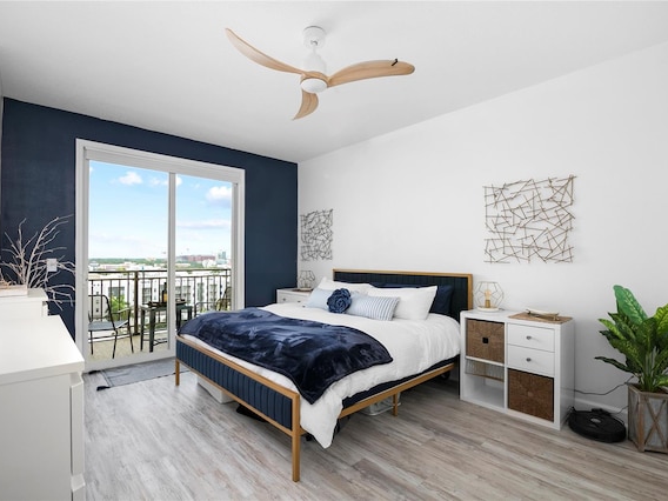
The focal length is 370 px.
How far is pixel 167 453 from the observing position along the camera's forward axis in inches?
95.3

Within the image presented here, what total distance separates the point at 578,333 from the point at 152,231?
15.1 ft

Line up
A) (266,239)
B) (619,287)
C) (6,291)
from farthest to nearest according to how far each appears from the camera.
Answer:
(266,239) > (619,287) > (6,291)

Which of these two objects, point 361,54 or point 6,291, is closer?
point 6,291

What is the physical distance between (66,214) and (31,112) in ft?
3.38

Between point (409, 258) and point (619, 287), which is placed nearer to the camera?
point (619, 287)

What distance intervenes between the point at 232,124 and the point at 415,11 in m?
2.55

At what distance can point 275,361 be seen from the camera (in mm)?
2387

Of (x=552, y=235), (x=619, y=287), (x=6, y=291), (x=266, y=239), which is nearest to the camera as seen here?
(x=6, y=291)

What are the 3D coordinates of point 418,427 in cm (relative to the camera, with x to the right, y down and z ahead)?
(63, 132, 275)

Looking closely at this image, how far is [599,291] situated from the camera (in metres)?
2.87

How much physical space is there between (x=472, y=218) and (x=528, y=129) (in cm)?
93

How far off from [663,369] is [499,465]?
50.1 inches

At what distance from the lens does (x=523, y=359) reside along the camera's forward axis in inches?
113

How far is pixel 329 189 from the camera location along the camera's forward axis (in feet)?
17.7

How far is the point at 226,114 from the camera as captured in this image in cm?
393

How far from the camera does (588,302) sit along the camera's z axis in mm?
2925

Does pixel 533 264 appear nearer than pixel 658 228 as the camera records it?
No

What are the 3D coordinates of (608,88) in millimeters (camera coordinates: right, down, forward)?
(2134, -1256, 2836)

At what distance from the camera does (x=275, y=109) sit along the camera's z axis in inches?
150

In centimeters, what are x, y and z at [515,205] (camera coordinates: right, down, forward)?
(168, -42, 339)

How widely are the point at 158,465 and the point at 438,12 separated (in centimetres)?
327

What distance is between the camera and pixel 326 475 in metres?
2.16
